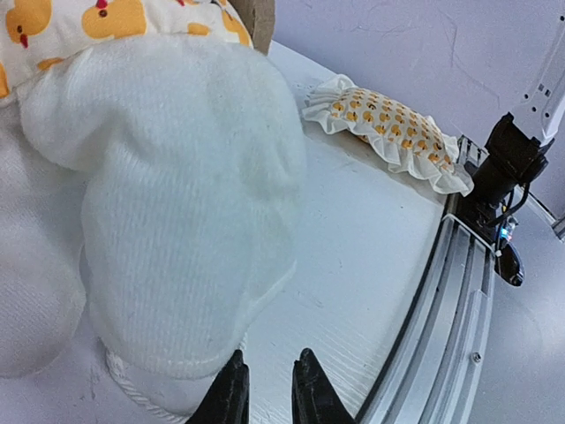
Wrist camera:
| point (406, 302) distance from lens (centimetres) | 24.7 |
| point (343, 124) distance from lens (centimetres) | 35.9 |
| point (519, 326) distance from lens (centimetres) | 25.0 |
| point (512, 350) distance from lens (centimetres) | 22.6 |
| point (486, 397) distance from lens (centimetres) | 18.5 |
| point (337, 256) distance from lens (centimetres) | 26.0 |
